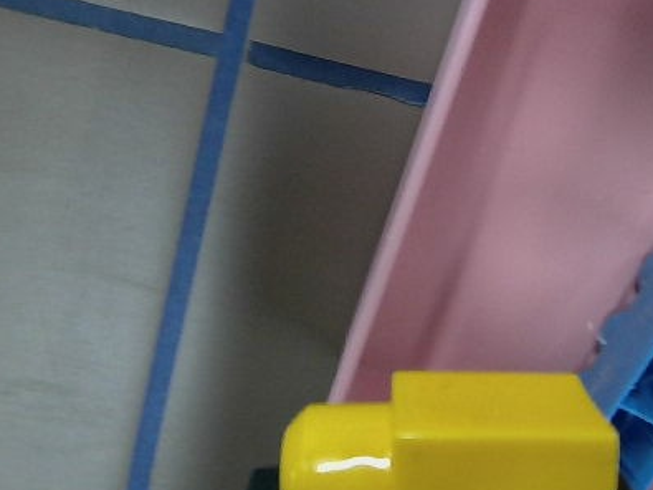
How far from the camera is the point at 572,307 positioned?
34.0cm

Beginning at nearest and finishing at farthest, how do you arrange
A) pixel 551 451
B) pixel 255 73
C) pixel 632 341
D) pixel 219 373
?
pixel 551 451, pixel 632 341, pixel 255 73, pixel 219 373

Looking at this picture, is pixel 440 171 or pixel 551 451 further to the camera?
pixel 440 171

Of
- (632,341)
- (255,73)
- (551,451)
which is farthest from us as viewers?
(255,73)

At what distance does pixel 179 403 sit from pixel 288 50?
0.164 metres

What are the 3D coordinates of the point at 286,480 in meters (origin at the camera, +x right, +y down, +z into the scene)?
(-0.007, 0.041, 0.137)

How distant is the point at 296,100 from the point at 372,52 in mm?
38

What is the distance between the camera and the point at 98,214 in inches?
13.35

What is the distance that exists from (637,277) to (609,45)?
10.3cm

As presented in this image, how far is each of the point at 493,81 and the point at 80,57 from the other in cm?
17.4

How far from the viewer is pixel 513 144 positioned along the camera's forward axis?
0.327 metres

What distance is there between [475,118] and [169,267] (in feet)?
0.486

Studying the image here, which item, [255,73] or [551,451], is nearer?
[551,451]

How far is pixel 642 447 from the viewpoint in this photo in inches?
11.81

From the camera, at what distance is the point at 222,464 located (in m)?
0.359

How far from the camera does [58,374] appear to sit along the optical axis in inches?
13.87

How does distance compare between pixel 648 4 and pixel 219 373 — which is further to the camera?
pixel 219 373

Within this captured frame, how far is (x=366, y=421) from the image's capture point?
0.453 ft

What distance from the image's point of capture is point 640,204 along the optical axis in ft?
1.086

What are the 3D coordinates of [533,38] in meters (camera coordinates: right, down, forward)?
(0.088, -0.087, 0.318)

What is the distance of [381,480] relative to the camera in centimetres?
13.1

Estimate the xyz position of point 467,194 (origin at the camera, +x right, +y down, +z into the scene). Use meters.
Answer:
(0.061, -0.022, 0.331)

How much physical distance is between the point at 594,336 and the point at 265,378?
0.494 feet
